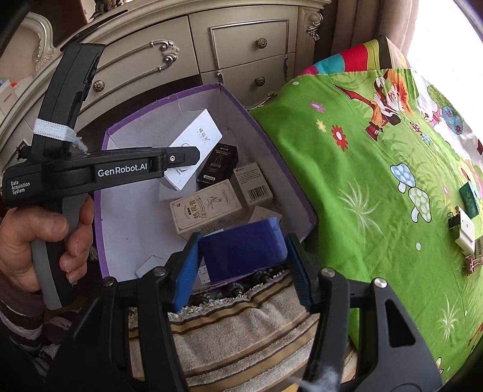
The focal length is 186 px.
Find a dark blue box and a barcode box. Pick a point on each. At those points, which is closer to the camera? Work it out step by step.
Dark blue box: pixel (241, 248), depth ≈ 9.9 cm
Barcode box: pixel (253, 184), depth ≈ 27.9 cm
Compare the depths: 9.9 < 27.9
Answer: dark blue box
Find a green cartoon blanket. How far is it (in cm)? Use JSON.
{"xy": [377, 180], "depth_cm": 19.0}
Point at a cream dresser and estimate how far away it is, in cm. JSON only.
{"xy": [210, 44], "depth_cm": 30.3}
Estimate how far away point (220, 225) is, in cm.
25.6
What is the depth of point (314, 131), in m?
0.201
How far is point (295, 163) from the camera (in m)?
0.185
